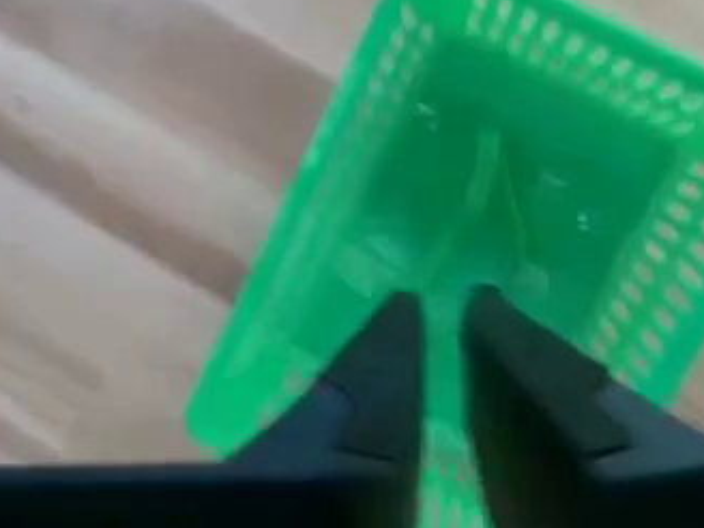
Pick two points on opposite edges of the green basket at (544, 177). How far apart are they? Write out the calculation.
True size ≈ 11.2 cm
Edges: (293, 184), (685, 374)
Apparent size = √((685 − 293)² + (374 − 184)²) = 436 px
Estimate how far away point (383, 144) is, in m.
0.231
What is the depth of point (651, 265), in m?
0.210
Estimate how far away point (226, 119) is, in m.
0.241
